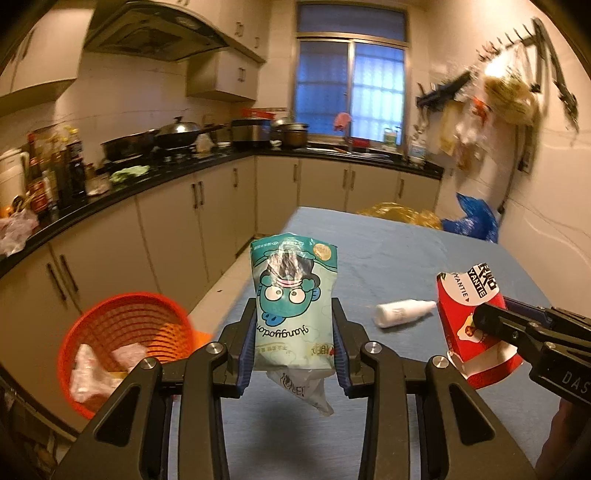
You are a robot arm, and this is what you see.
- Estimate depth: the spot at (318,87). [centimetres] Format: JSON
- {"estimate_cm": 188.6}
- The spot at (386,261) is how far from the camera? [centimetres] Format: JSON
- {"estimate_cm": 41.1}
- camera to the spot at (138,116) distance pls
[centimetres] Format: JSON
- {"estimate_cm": 100.8}
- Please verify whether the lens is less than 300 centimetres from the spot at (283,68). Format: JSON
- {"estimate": true}
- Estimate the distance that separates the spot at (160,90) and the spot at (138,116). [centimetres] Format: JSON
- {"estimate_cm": 27.5}
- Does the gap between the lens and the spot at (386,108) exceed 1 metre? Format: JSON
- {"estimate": true}
